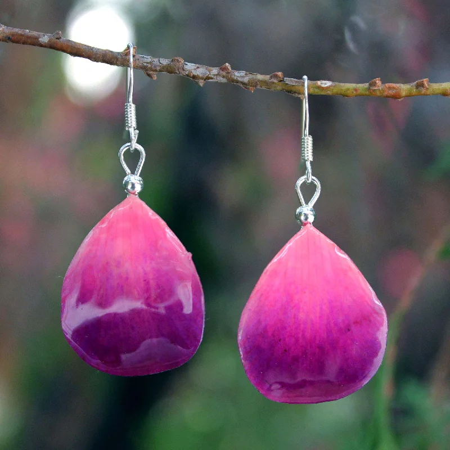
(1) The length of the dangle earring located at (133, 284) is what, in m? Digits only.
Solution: 0.057
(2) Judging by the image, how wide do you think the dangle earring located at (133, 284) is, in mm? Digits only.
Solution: 24
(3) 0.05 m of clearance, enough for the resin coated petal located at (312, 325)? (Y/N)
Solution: Y
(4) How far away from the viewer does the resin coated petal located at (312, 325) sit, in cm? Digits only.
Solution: 13.0
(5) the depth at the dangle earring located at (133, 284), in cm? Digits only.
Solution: 13.2
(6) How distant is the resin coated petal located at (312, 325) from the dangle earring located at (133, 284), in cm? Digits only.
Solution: 3.1
